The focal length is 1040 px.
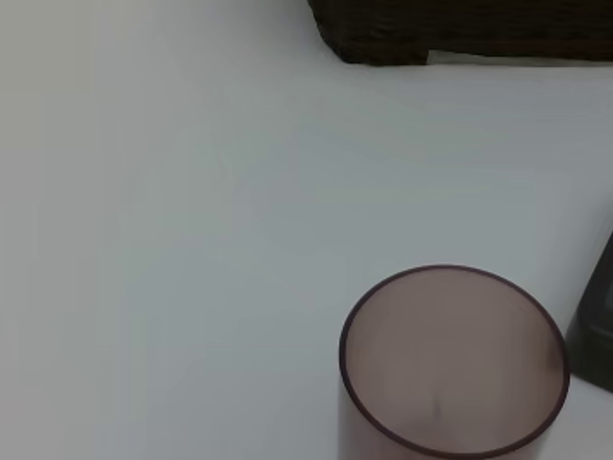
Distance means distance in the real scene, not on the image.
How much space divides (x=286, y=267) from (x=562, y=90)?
171 millimetres

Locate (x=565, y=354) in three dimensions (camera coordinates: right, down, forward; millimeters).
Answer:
(75, 36, 300)

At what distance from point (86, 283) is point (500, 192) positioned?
7.26 inches

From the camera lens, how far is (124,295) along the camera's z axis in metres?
0.429

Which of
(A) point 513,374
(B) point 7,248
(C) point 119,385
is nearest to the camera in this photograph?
(A) point 513,374

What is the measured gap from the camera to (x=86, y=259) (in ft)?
1.445

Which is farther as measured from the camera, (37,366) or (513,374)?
(37,366)

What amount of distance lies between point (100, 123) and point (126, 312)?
4.35 inches

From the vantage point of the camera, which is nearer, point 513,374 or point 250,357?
point 513,374

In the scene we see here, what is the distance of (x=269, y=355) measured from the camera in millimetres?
410

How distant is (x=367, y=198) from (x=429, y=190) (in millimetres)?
28

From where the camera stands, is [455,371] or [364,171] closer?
[455,371]

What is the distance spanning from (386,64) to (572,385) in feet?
0.633

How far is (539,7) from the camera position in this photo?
479mm

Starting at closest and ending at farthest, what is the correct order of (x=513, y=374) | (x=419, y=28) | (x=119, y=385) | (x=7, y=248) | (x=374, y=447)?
(x=374, y=447)
(x=513, y=374)
(x=119, y=385)
(x=7, y=248)
(x=419, y=28)

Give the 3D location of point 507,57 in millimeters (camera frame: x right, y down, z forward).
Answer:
(99, -85, 520)

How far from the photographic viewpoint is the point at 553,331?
0.998 ft

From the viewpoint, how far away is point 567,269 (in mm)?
439

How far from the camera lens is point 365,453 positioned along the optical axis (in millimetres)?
304

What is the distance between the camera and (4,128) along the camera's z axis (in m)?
0.489

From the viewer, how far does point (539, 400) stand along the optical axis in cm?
30.7

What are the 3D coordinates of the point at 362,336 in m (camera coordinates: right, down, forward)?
(0.017, 0.033, 0.317)

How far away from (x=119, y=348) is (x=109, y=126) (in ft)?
0.408
